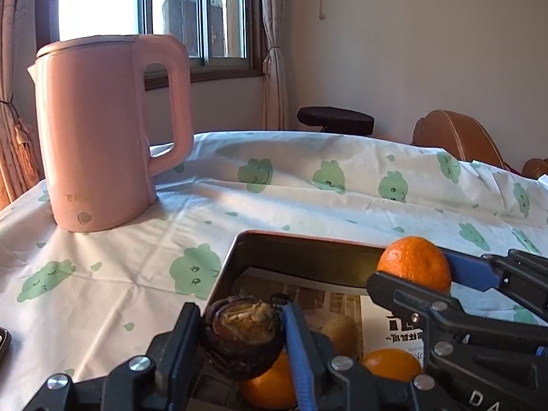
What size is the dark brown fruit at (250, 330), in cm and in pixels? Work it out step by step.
Actual size ≈ 3.3 cm
Endpoints: (206, 355), (278, 316)
Size in the image = √((278 − 206)² + (355 − 316)²) = 82 px
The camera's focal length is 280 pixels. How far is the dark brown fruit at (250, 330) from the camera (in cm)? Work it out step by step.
Depth = focal length × actual size / size in the image = 280 × 3.3 / 82 = 11.3 cm
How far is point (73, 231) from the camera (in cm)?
28.5
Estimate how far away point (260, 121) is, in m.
2.192
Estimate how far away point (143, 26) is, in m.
1.003
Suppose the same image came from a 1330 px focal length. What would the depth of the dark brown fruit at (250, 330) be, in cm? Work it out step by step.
Depth = focal length × actual size / size in the image = 1330 × 3.3 / 82 = 53.5 cm
